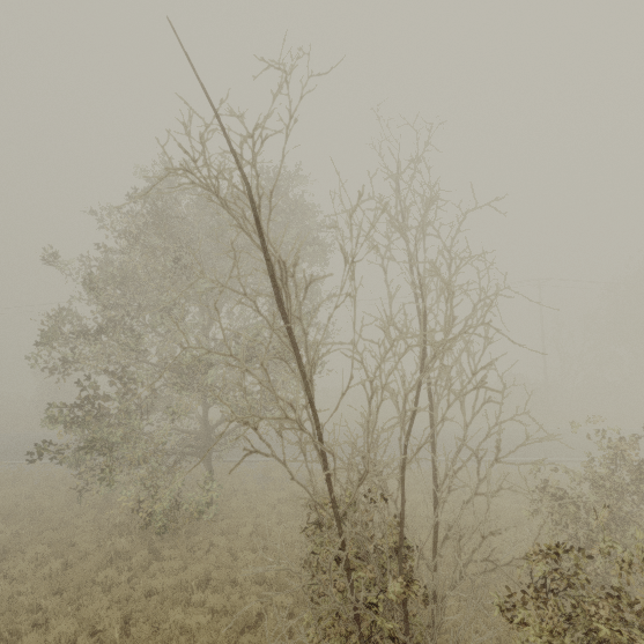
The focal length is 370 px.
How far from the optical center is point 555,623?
436 centimetres

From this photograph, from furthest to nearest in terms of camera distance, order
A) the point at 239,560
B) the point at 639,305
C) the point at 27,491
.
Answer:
the point at 639,305
the point at 27,491
the point at 239,560

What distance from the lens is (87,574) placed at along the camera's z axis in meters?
10.6

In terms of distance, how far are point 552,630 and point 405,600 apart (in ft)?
7.66

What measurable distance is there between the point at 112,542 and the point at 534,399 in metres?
31.9

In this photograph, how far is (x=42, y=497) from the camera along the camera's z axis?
52.0 feet

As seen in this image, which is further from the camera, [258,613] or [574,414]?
[574,414]

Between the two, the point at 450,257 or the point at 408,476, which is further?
the point at 408,476

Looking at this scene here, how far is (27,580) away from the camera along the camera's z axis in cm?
1051

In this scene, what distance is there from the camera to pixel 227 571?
10499mm

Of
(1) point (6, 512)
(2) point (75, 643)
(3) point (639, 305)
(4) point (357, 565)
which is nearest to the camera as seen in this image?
(4) point (357, 565)

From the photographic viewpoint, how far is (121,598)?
31.6 feet

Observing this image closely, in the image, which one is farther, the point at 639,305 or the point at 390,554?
the point at 639,305

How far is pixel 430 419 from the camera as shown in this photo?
733 cm

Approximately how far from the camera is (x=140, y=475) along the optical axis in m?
12.2

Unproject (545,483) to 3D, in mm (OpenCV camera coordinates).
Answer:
(6229, 4547, 10351)

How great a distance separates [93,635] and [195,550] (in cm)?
348

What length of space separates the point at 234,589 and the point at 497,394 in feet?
102

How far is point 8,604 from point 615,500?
1635 centimetres

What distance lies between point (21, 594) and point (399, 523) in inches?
446

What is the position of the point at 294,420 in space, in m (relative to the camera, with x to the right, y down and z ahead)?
(-0.29, 1.03, 3.82)
